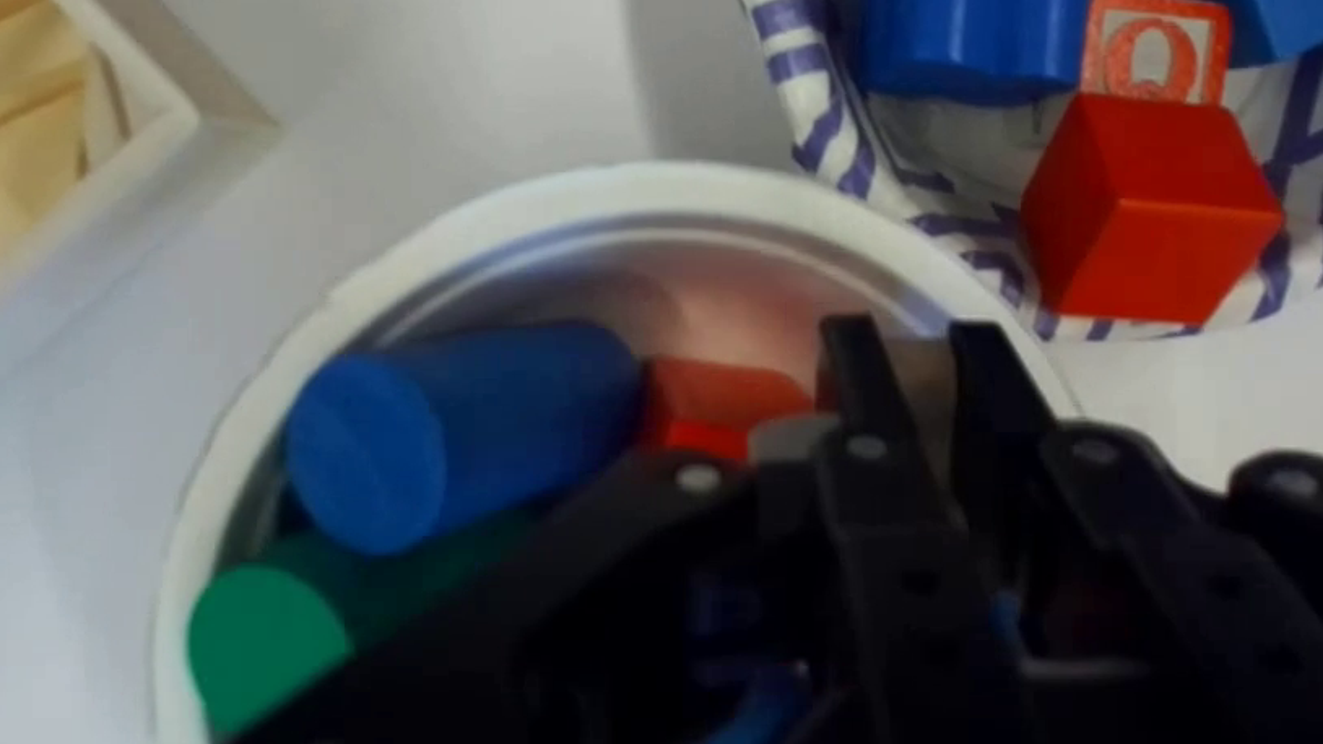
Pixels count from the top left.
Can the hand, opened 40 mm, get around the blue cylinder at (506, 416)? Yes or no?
Yes
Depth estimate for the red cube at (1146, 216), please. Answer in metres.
Depth: 0.196 m.
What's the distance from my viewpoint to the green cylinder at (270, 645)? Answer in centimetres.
It's about 15.6 cm away.
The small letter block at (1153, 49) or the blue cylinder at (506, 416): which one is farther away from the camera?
I think the small letter block.
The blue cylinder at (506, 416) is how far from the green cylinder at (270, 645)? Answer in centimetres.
Roughly 4.2 cm.
